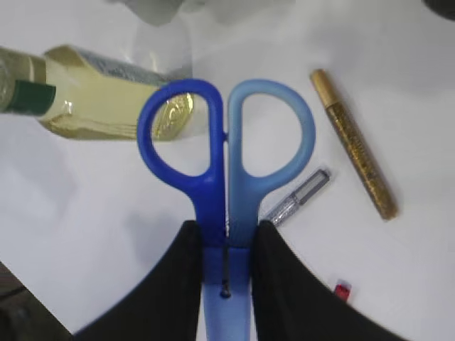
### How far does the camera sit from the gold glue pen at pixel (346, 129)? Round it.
28 cm

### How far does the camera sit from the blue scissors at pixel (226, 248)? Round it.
11 cm

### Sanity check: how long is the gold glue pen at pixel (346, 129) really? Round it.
13 cm

